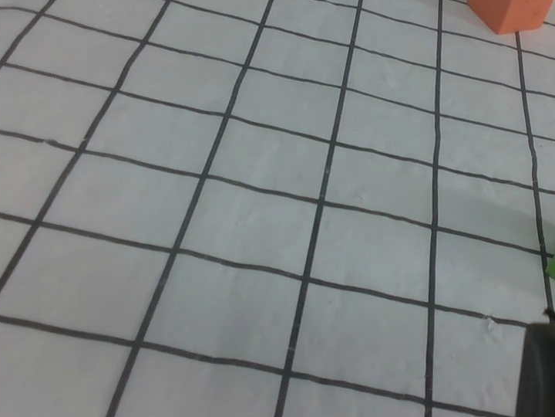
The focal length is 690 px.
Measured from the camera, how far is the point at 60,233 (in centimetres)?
26.3

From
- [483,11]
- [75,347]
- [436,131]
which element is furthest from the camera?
[483,11]

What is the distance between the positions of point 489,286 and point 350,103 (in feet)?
0.39

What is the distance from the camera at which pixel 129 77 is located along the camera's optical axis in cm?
33.0

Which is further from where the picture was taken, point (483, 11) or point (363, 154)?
point (483, 11)

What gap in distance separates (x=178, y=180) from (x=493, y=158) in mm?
150

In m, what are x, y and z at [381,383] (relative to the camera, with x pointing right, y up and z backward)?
(0.036, -0.060, -0.236)

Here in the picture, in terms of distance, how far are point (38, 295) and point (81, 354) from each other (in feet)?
0.09

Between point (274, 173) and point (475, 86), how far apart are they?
139mm

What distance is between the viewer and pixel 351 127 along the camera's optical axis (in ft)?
1.08

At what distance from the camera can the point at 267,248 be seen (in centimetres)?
27.1

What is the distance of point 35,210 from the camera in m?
0.27

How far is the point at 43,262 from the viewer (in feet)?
0.83

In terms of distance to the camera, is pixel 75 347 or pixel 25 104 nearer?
pixel 75 347

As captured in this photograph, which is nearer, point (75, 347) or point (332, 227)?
point (75, 347)

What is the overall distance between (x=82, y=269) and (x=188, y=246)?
3.7cm

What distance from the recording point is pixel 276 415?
8.81 inches

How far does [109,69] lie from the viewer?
0.33m

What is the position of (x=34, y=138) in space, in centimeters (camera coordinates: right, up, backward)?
(-9.6, 2.8, -29.4)

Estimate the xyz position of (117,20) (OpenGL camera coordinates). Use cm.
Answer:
(-7.9, 9.4, -36.0)

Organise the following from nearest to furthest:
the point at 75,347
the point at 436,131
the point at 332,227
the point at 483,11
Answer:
the point at 75,347 → the point at 332,227 → the point at 436,131 → the point at 483,11

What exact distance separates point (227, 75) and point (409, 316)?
15.4cm

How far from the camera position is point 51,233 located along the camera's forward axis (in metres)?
0.26
